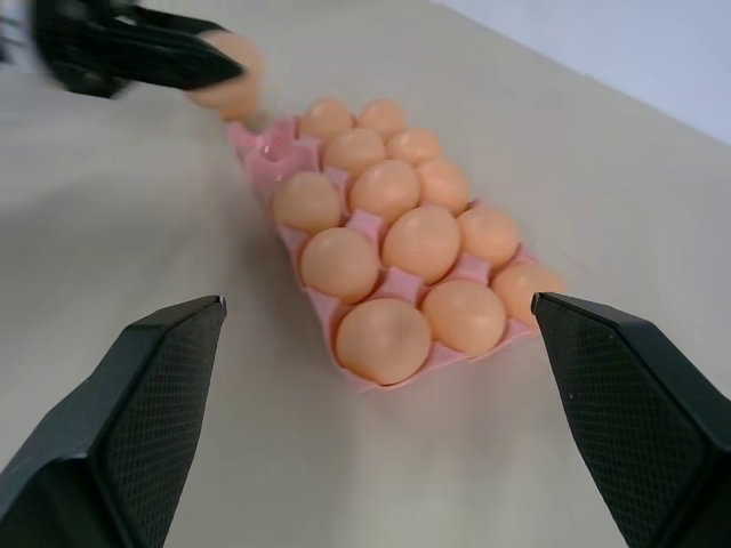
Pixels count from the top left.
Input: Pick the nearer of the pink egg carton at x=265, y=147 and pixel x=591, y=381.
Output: Pixel x=591, y=381.
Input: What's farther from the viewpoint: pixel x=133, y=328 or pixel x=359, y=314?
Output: Pixel x=359, y=314.
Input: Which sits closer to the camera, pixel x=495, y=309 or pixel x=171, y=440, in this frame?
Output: Pixel x=171, y=440.
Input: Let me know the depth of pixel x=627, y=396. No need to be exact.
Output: 0.07 metres.
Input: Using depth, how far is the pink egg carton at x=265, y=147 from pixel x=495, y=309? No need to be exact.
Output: 0.20 metres.
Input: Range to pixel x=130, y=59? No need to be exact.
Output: 0.23 metres.
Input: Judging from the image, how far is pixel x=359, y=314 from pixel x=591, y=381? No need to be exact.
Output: 0.13 metres.
